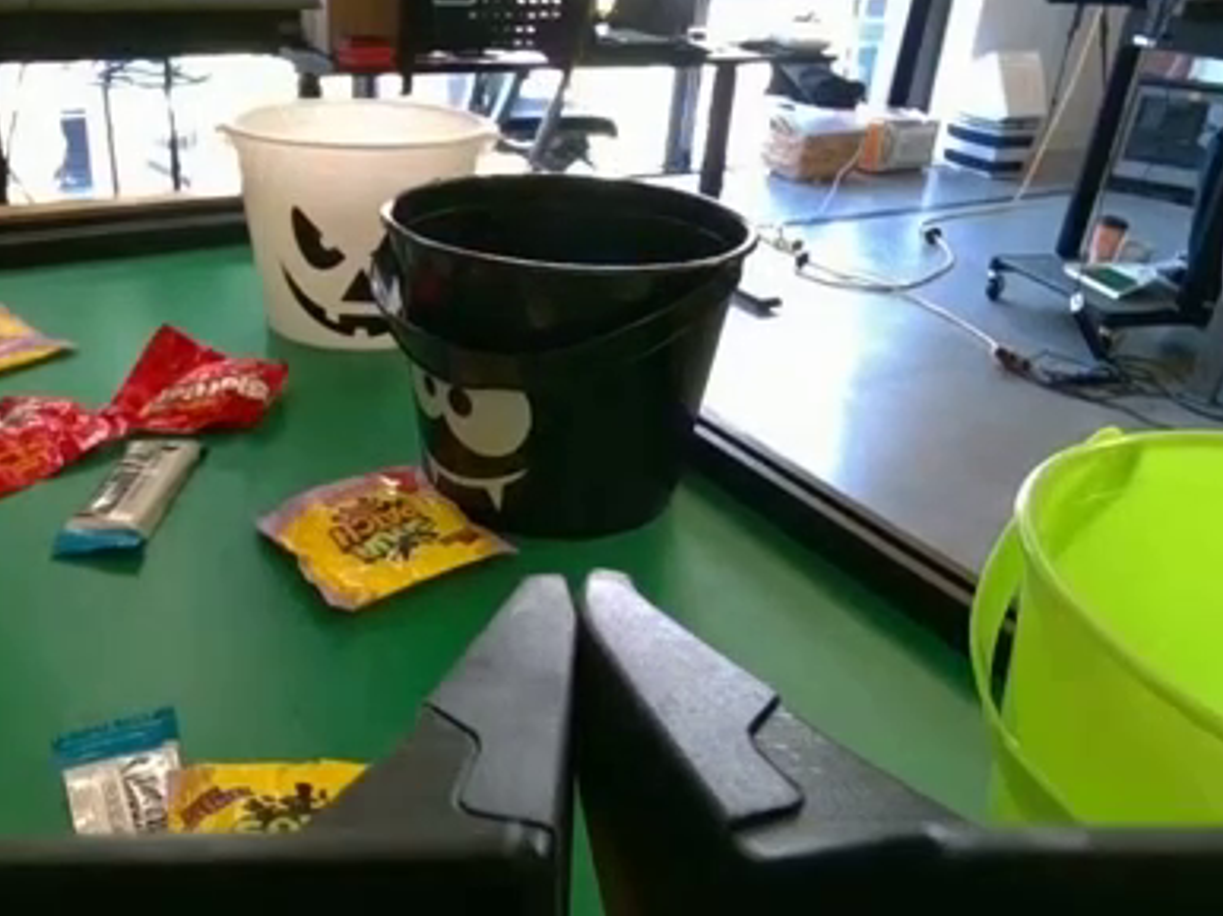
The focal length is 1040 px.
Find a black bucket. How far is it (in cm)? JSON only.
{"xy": [552, 277], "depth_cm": 34.8}
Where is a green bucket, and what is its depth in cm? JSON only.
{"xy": [1180, 740], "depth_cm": 16.2}
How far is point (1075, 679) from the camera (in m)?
0.183
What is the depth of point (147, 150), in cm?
309.3
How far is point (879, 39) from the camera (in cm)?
469.9
